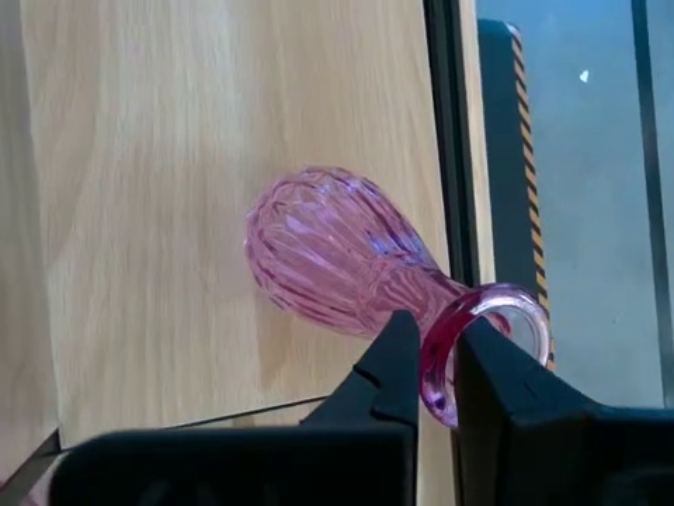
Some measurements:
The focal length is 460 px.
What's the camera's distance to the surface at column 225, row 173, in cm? The camera is 23.1 centimeters from the surface at column 225, row 173.
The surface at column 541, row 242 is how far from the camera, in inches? That's 52.8 inches.
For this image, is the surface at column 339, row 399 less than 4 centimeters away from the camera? No
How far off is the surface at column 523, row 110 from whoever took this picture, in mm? About 1339 millimeters from the camera.
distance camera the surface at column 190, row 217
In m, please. Roughly 0.226 meters from the viewpoint.
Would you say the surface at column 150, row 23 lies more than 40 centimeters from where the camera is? No
